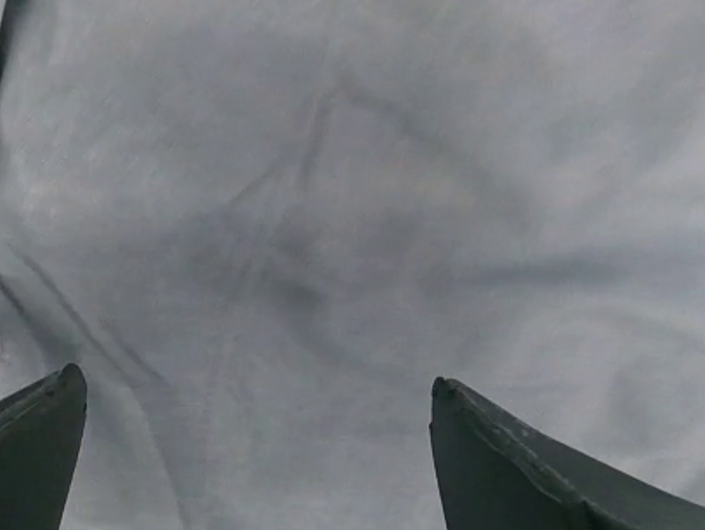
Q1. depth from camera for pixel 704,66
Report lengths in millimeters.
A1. 250 millimeters

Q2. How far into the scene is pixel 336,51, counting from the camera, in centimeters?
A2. 20.7 centimeters

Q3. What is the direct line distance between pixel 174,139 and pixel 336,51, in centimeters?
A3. 5.5 centimeters

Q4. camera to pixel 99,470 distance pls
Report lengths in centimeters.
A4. 21.5 centimeters

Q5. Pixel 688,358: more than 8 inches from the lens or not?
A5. yes

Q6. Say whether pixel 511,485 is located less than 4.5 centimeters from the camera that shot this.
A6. no

